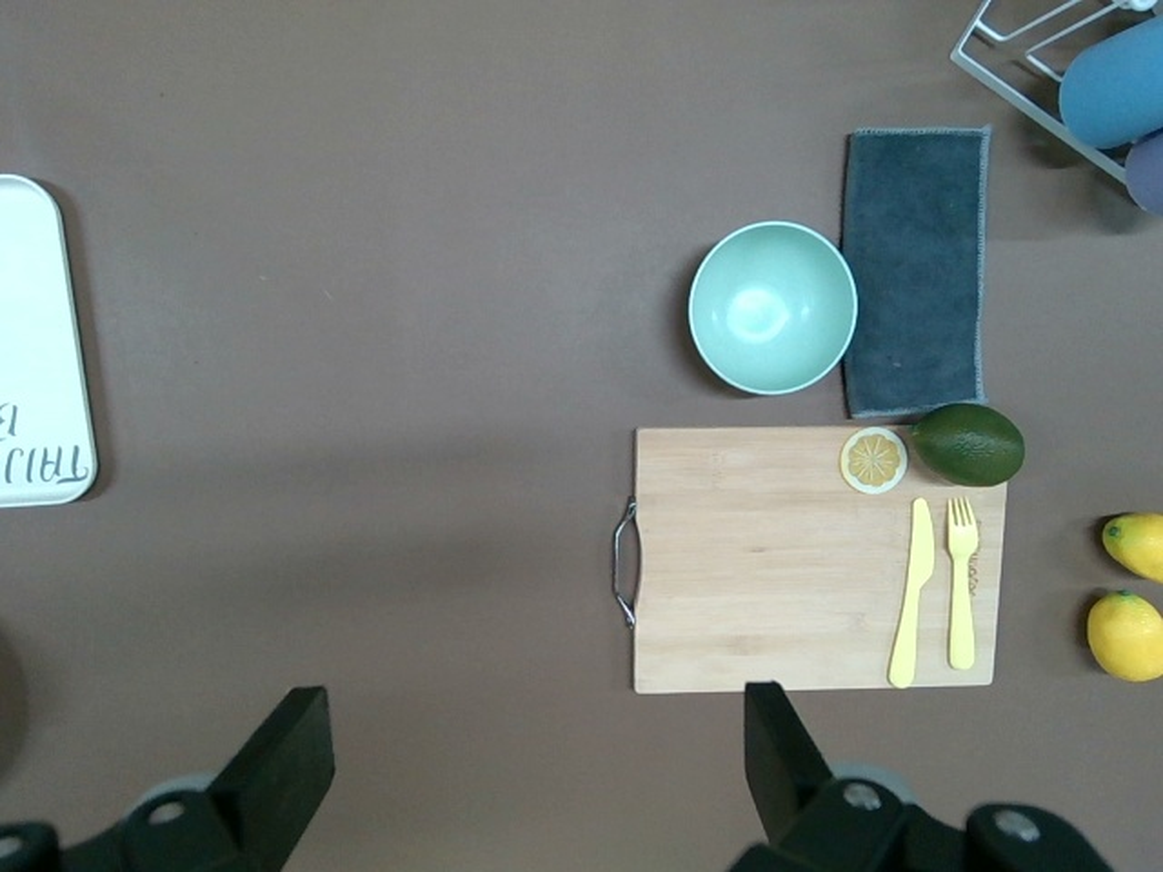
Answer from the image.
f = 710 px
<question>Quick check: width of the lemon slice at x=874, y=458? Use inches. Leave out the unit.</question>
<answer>2.3</answer>
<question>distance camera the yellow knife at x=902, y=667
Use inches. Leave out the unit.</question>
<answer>24.8</answer>
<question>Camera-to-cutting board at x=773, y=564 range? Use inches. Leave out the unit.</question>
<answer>24.2</answer>
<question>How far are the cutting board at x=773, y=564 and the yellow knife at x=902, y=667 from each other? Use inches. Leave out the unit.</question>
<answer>6.1</answer>
